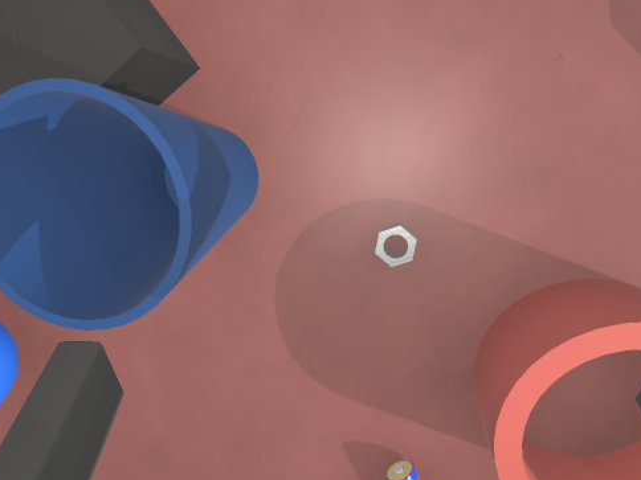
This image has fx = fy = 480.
range offset the nut seen at (x=401, y=255) behind the cube seen at (x=80, y=40): 4.6 cm
the cup seen at (x=101, y=200) camera depth: 17.5 cm
camera range to point (x=413, y=175): 20.4 cm
